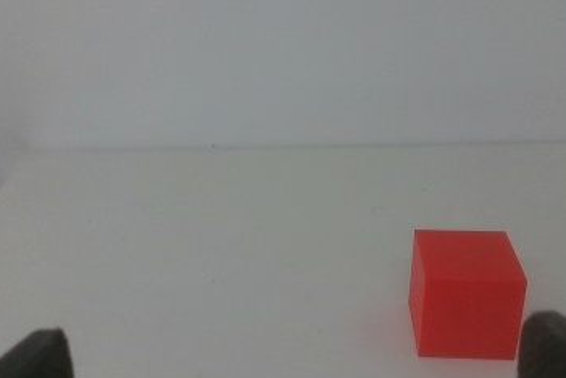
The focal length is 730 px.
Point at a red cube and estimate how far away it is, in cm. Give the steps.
Location: (466, 293)
Endpoints: (466, 357), (469, 231)
Size in the image = sqrt((469 - 466)^2 + (357 - 231)^2) = 126 px
Physical size: about 6.8 cm
Distance from the camera = focal length * physical size / size in the image = 730 * 6.8 / 126 = 39.4 cm
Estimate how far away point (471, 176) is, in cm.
60.3
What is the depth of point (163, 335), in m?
0.42
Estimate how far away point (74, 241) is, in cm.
52.5
